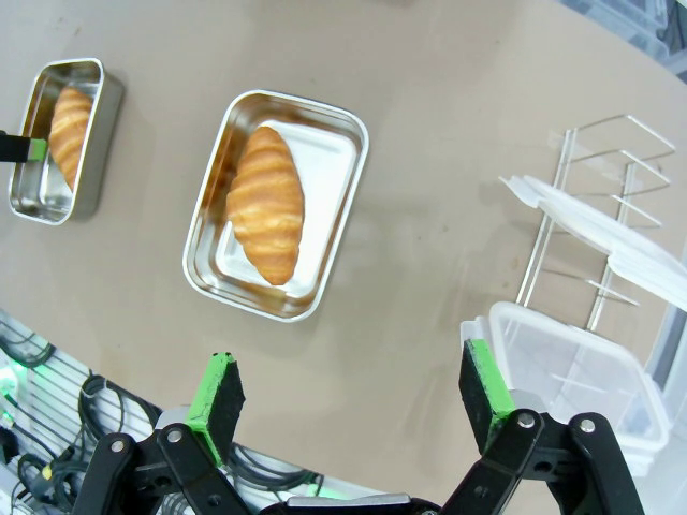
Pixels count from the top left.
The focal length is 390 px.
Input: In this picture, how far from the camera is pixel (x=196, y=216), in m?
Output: 0.319m
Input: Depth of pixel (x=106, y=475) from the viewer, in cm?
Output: 7.1cm
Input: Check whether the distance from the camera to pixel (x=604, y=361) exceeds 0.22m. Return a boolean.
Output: true
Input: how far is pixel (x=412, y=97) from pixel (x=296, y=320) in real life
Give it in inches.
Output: 9.7in
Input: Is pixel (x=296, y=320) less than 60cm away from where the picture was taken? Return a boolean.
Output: true
